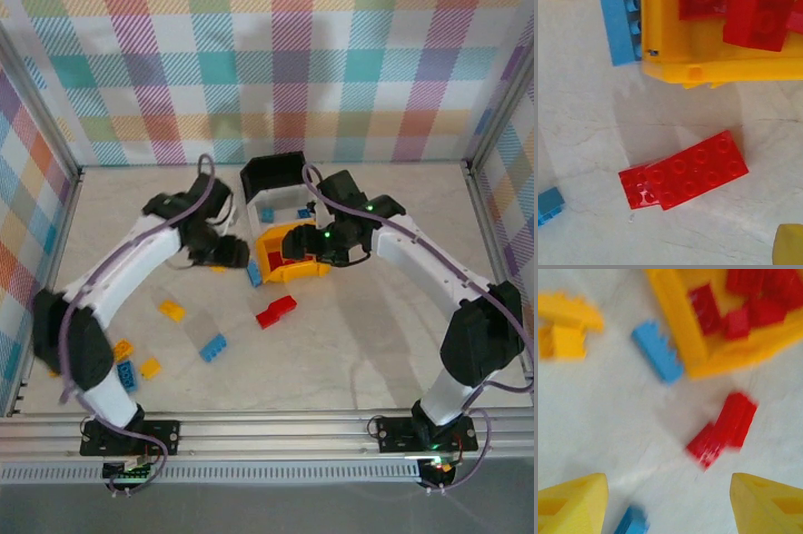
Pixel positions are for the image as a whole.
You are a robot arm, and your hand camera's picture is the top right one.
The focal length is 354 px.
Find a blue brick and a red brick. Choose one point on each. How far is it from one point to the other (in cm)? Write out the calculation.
Blue brick: pixel (622, 15), depth ≈ 24.3 cm
Red brick: pixel (684, 171), depth ≈ 23.4 cm
Gap in the image plane ≈ 11.4 cm
Depth gap = 24.3 - 23.4 = 0.9 cm
Distance = √(gap in the image plane² + depth gap²) = √(11.4² + 0.9²) = 11.4 cm
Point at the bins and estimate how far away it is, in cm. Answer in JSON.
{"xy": [752, 63], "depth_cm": 16.0}
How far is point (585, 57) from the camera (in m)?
0.303
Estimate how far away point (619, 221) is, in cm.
31.3
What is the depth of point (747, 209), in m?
0.253
